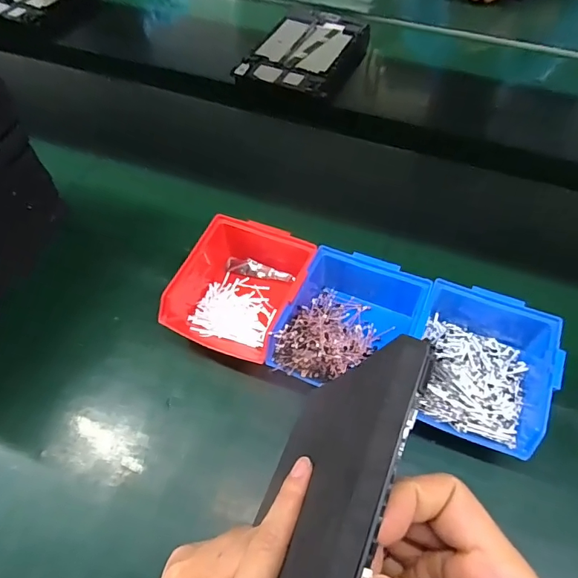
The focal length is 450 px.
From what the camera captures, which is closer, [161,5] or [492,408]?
[492,408]

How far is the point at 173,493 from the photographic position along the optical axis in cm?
38.9

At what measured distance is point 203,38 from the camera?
4.749 ft

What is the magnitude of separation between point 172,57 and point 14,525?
1.393m

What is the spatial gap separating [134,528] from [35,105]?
47.9 cm

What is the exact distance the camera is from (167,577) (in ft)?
0.769

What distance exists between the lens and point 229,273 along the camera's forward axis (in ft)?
1.694

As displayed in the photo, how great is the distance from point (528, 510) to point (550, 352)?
153mm

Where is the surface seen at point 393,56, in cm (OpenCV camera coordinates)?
(26.6, -58.2, 117.4)

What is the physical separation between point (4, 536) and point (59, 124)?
0.455 m

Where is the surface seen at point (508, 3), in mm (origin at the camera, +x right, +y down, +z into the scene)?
(432, -555, 911)

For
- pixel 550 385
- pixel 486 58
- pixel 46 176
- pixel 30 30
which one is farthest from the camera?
pixel 486 58

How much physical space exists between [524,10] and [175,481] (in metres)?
1.065

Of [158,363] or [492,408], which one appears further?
[158,363]

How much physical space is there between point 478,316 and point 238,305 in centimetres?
25.8

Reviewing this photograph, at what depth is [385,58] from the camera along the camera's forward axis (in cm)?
117.4

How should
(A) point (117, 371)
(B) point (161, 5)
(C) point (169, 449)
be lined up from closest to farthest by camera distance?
(C) point (169, 449)
(A) point (117, 371)
(B) point (161, 5)

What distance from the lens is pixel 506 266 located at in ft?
2.689

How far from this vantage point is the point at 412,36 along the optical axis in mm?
1144

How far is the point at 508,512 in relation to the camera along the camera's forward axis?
40.8 centimetres

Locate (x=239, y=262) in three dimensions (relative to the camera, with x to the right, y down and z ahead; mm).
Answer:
(-57, -29, 526)

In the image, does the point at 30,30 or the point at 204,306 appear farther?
the point at 30,30

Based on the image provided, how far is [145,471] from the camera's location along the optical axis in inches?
15.85
